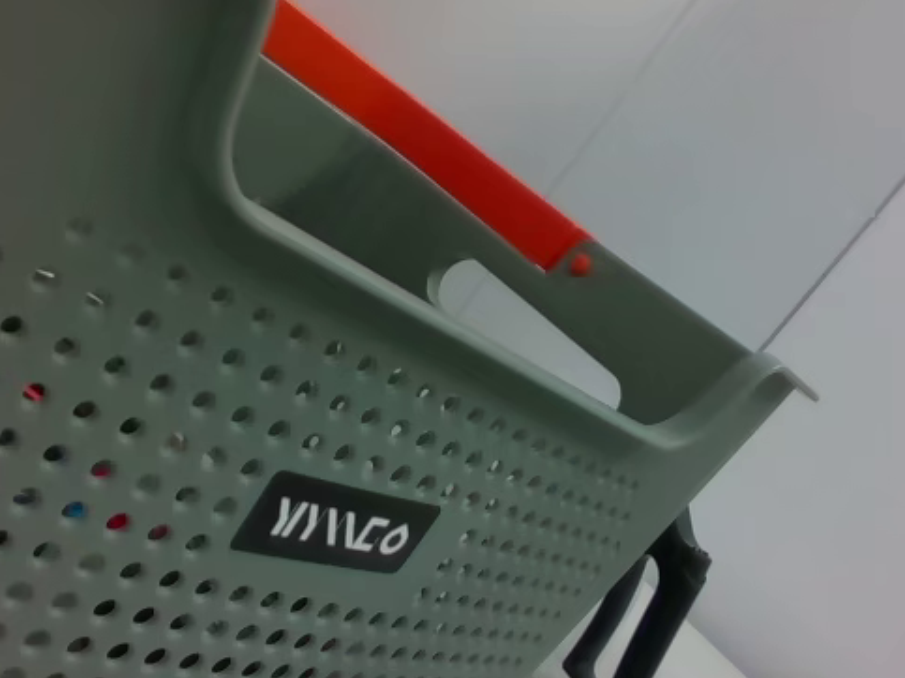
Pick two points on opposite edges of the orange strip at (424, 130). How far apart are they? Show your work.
Real span ≈ 2.2 cm
Edges: (405, 156), (436, 116)
Span in pixels = √((436 − 405)² + (156 − 116)²) = 51 px
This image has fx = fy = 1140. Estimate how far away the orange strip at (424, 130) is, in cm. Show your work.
Distance from the camera = focal length × real span ÷ span in pixels = 1140 × 2.2 ÷ 51 = 49.2 cm
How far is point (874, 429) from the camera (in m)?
0.89
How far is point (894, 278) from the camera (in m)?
0.90
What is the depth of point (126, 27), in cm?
16.3
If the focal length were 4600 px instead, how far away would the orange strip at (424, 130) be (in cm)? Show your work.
Distance from the camera = focal length × real span ÷ span in pixels = 4600 × 2.2 ÷ 51 = 198.4 cm
